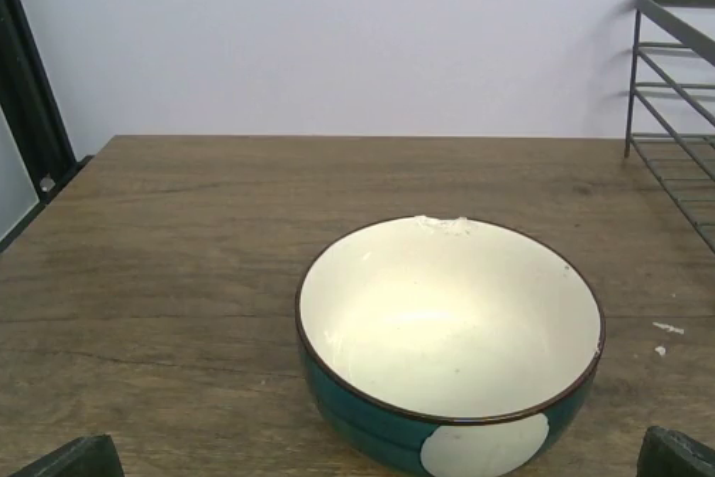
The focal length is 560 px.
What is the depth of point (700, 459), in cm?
7.8
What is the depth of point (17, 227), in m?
0.455
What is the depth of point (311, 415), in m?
0.241
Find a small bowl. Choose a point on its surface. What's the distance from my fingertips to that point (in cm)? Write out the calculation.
Where the fingertips would meet: at (378, 468), depth ≈ 9.5 cm
Small bowl: at (451, 335), depth ≈ 25.4 cm
Ahead = object depth − fingertip depth = 25.4 − 9.5 = 15.9 cm
Right of the fingertips ≈ 3.5 cm
Down from the fingertips ≈ -0.3 cm
Total distance = √(ahead² + right² + down²) = √(15.9² + 3.5² + (-0.3)²) = 16.3 cm
